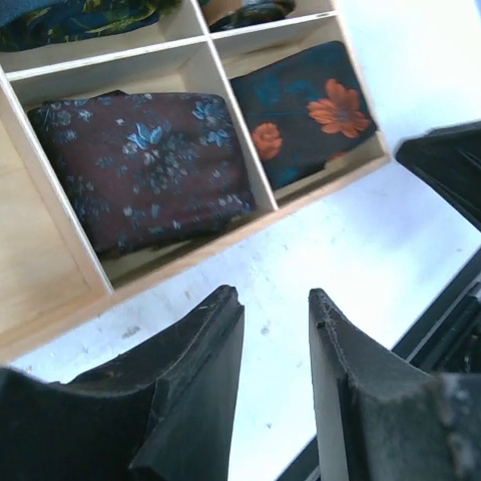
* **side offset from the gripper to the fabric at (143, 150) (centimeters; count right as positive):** -6.5
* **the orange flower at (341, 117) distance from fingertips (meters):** 0.167
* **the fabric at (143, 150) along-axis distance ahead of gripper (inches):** 3.3
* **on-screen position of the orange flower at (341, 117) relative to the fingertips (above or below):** above
